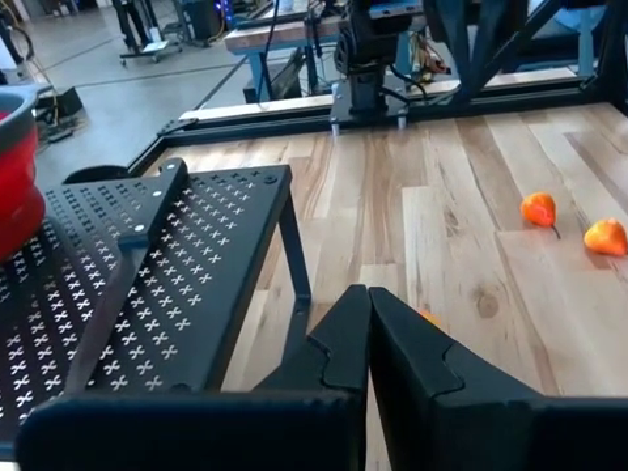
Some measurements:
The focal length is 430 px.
- Say how much deeper the spot at pixel 147,173 sits than the spot at pixel 467,175. Measure in cm.
- 16.6cm behind.
- Quick one: depth of the spot at pixel 607,151? Measure in cm.
- I'd estimate 51.4cm.
- i need the depth for the spot at pixel 619,200
Measure in cm.
- Roughly 43.0cm from the viewpoint.
- For this image, determine the depth of the spot at pixel 615,71. Measure in cm.
- Approximately 59.3cm.
